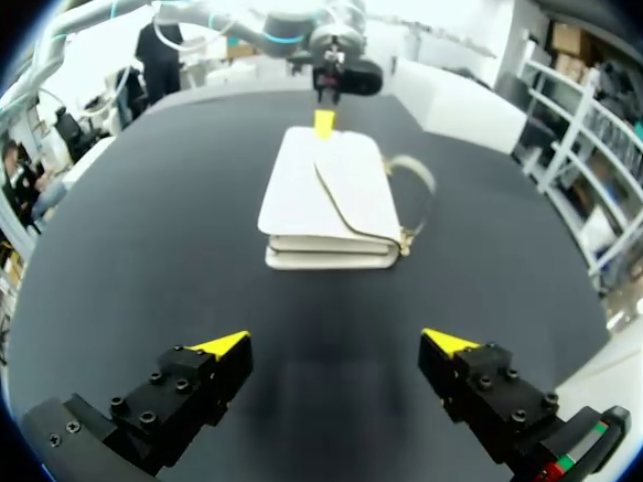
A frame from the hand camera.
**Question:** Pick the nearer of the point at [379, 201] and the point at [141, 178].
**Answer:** the point at [379, 201]

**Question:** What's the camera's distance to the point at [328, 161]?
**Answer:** Looks like 0.260 metres.

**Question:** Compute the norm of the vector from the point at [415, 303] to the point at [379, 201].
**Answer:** Just about 0.110 metres.

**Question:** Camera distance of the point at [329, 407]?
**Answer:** Maybe 0.156 metres.

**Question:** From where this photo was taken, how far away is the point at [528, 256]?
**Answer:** The camera is 0.265 metres from the point at [528, 256].

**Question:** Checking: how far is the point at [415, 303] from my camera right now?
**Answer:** Estimated at 0.218 metres.

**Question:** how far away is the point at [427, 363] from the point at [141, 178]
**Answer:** Best guess: 0.508 metres.

